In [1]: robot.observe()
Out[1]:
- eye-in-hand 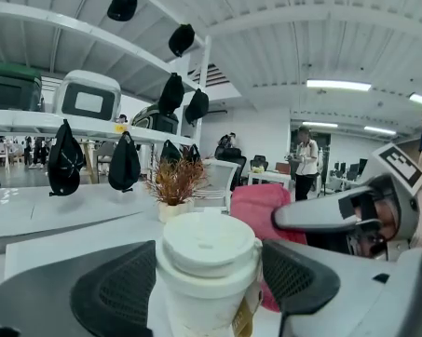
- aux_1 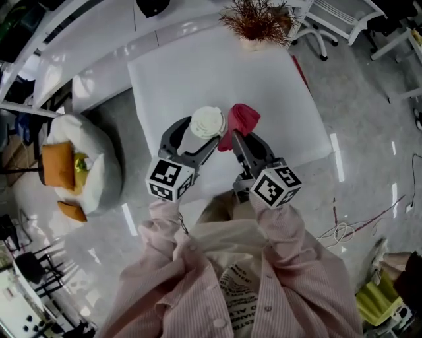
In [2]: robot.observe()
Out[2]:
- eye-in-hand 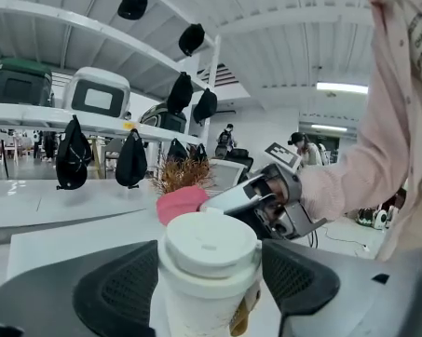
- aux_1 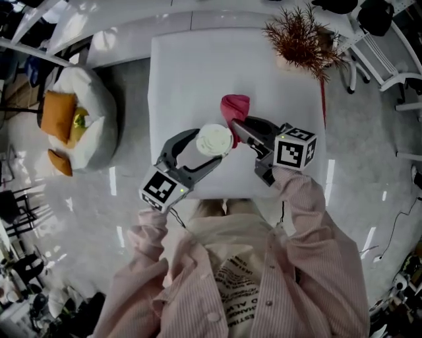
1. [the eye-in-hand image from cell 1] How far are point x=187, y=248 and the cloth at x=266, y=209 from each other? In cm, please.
roughly 10 cm
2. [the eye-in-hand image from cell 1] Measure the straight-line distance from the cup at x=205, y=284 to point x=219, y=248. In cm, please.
roughly 2 cm
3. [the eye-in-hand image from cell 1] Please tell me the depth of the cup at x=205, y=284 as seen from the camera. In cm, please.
roughly 6 cm
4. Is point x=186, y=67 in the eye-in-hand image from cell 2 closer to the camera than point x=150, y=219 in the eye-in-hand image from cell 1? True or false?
false
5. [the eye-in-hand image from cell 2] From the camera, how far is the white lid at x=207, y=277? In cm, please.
roughly 7 cm
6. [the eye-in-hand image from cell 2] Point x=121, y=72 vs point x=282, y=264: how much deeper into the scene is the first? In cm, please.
roughly 70 cm
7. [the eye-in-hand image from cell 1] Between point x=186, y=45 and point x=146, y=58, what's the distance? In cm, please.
roughly 31 cm
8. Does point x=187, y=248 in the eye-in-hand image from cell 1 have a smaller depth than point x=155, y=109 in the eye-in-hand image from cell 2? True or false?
true
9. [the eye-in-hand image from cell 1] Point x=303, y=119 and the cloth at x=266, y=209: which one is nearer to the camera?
the cloth at x=266, y=209
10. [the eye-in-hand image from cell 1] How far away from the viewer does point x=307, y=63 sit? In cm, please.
roughly 195 cm
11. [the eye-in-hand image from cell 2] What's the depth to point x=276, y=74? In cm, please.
roughly 256 cm
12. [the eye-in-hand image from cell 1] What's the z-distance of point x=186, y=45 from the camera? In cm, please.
roughly 74 cm
